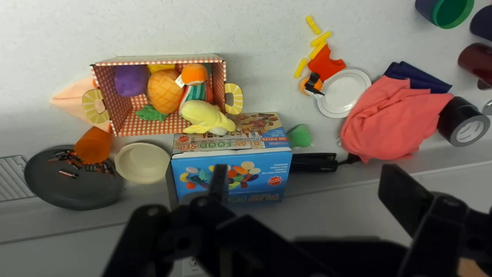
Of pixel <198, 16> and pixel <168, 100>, pixel <198, 16> is lower.
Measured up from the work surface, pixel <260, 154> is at 18 centimeters.
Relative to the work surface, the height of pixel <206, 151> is 16 centimeters.
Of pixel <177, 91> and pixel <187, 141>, pixel <187, 141> is higher.
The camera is 66 centimeters above the work surface.
